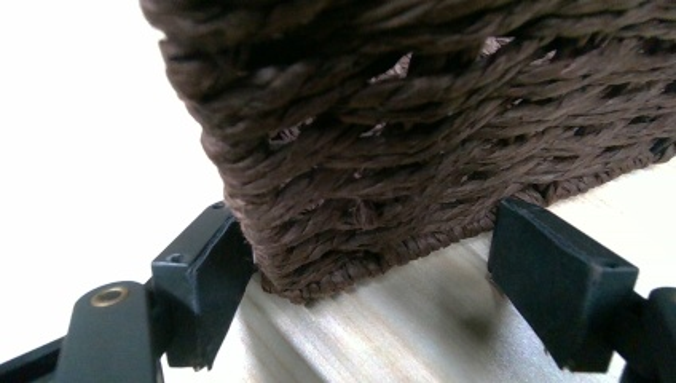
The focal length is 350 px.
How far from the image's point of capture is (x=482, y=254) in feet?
0.304

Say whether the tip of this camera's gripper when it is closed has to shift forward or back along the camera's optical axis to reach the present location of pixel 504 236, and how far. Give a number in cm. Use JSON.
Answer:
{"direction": "back", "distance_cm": 2.9}

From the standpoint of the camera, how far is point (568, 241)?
66mm

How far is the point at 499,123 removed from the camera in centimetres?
5.5

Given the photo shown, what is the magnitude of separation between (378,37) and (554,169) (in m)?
0.072

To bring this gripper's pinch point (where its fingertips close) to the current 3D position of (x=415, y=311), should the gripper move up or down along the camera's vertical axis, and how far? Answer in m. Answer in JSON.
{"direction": "down", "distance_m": 0.028}

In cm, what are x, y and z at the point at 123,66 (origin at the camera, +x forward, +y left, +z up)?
(14.9, 9.3, 5.4)

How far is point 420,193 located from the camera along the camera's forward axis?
0.064 m

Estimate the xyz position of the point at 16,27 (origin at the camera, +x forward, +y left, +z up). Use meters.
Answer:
(0.163, 0.151, 0.077)

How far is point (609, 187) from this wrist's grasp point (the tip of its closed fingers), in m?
0.082

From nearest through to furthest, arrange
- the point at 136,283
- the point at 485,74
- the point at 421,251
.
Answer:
1. the point at 485,74
2. the point at 136,283
3. the point at 421,251

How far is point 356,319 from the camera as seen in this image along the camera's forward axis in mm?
97

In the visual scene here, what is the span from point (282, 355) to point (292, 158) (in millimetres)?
72

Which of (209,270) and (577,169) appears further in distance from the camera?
(577,169)

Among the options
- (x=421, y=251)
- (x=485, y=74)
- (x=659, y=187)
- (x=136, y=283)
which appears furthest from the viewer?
(x=659, y=187)

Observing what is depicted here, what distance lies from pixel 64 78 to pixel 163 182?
7.6cm

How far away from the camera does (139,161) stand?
12.4cm

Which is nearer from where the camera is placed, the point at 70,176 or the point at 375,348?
the point at 375,348

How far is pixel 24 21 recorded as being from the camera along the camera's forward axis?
0.166m

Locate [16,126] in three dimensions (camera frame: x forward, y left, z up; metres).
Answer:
(0.133, 0.124, 0.025)

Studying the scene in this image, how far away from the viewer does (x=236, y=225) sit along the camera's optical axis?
0.258 ft

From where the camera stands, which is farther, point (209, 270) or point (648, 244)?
point (648, 244)

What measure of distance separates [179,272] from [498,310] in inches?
3.22

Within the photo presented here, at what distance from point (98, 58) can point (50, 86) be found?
0.022 metres

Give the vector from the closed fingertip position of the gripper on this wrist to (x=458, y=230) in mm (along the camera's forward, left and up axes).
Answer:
(-25, -22, -3)

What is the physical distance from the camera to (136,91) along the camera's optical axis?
0.464 ft

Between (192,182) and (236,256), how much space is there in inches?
2.03
